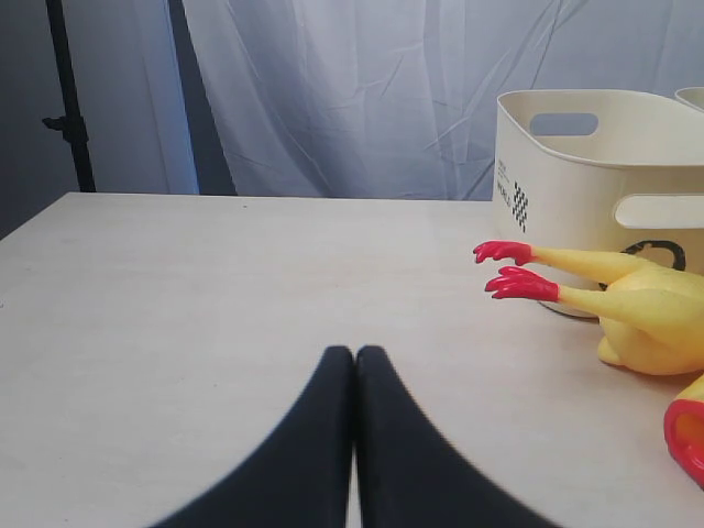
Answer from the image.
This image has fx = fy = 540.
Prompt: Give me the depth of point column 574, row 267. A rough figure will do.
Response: approximately 40 centimeters

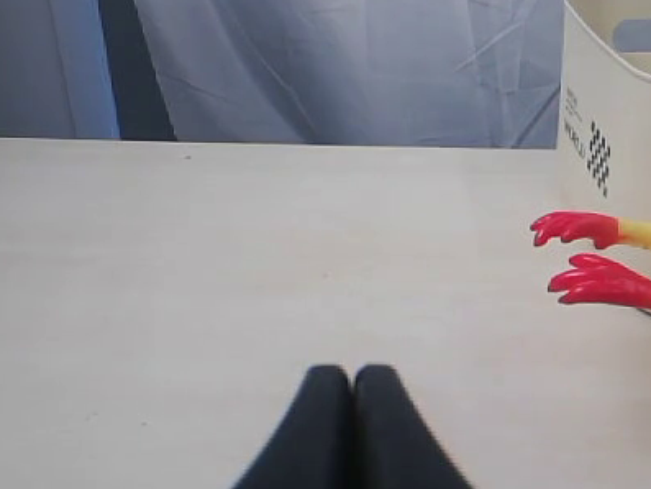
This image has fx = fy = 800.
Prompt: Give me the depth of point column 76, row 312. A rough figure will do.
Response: approximately 49 centimeters

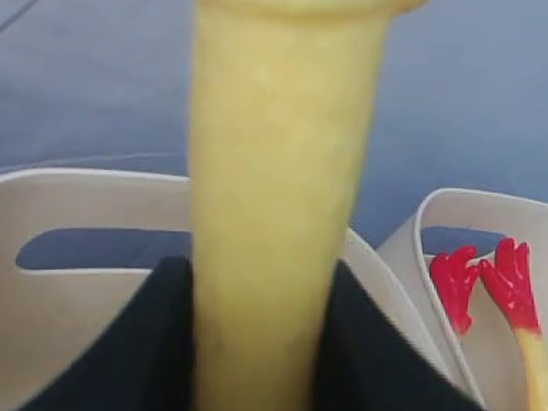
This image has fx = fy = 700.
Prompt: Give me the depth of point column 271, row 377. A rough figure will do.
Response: approximately 9 centimeters

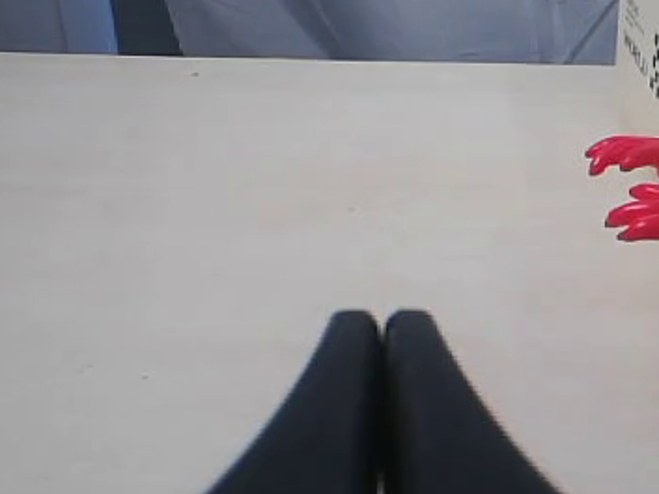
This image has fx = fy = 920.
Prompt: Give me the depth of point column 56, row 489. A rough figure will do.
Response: approximately 37 centimeters

